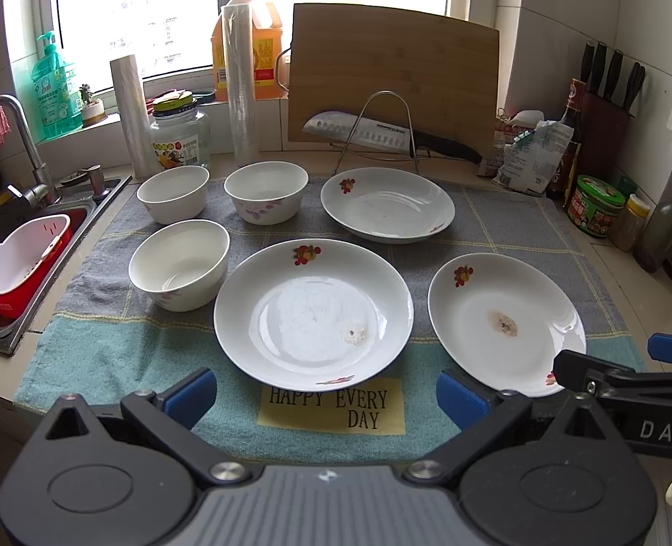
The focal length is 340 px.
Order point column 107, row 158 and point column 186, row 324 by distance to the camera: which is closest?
point column 186, row 324

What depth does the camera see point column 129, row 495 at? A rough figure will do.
approx. 43mm

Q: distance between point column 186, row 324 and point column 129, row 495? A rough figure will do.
approx. 295mm

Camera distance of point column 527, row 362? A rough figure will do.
approx. 289mm

